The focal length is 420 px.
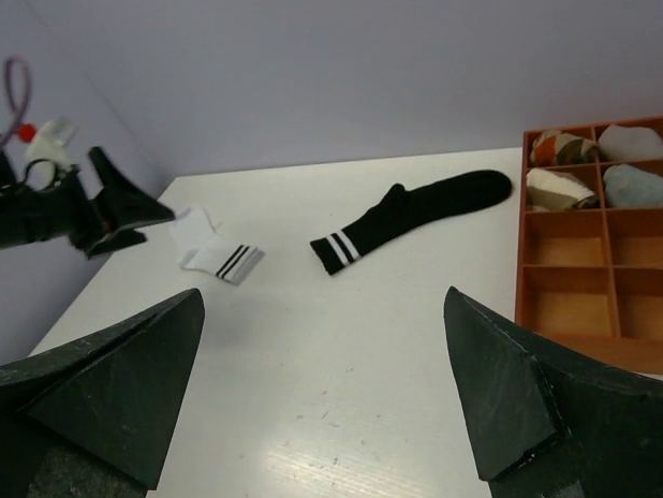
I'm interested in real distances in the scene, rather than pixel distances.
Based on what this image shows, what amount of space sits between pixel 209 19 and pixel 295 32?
151 mm

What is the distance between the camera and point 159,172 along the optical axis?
105.1 cm

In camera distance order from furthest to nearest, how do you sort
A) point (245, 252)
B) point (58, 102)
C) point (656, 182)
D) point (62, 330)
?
point (58, 102) → point (62, 330) → point (245, 252) → point (656, 182)

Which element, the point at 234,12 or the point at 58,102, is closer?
the point at 234,12

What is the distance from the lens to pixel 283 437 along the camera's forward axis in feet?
1.565

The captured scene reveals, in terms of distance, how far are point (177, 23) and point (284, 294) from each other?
491 millimetres

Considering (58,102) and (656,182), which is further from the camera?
(58,102)

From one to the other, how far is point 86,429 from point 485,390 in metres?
0.090

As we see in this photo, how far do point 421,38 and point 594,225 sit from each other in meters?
0.339

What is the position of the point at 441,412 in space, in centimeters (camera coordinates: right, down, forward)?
(11.3, 16.9, 43.2)

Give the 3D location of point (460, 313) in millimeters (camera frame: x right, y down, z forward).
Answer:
(39, 20, 128)

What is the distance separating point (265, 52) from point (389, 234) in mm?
363

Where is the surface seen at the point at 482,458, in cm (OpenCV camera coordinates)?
(3.9, 5.5, 10.9)

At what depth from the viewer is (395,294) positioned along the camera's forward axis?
0.554 metres

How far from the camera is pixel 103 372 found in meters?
0.088

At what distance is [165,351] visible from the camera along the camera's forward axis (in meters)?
0.118

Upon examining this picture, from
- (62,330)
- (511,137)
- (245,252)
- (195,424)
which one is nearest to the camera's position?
(195,424)

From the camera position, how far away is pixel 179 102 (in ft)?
2.763

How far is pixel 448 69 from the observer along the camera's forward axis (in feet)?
1.978

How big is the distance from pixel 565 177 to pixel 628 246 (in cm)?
10.5

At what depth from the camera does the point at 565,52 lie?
0.533 meters

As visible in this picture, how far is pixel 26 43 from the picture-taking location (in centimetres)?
79.6

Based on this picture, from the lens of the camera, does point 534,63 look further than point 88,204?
Yes
